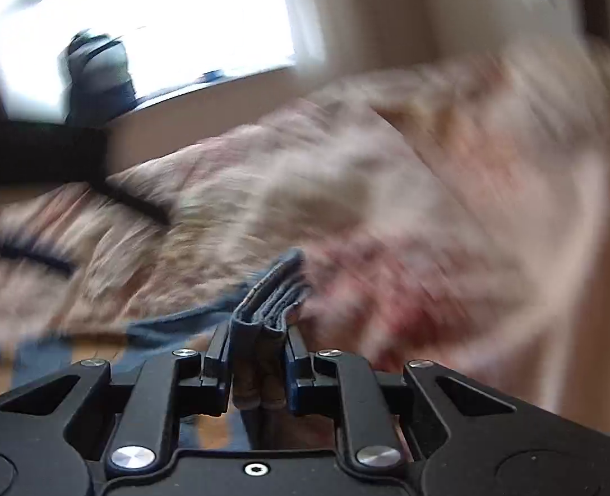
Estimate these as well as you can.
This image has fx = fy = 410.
Check if the spot at pixel column 107, row 5 is closer to camera than the spot at pixel column 588, row 14. True or false? False
How far back is the spot at pixel column 544, row 102 relative to the spot at pixel column 22, row 458, as seen by the camera? [centimetres] Approx. 35.6 cm
Between the spot at pixel column 62, row 154 and the spot at pixel column 399, row 76, which is at greater depth? The spot at pixel column 399, row 76
How far from the spot at pixel column 22, row 458 is the spot at pixel column 399, row 76? [centimetres] Approx. 62.5 cm
What distance separates the spot at pixel column 363, row 400 from the camera? [centimetres] Approx. 7.6 cm
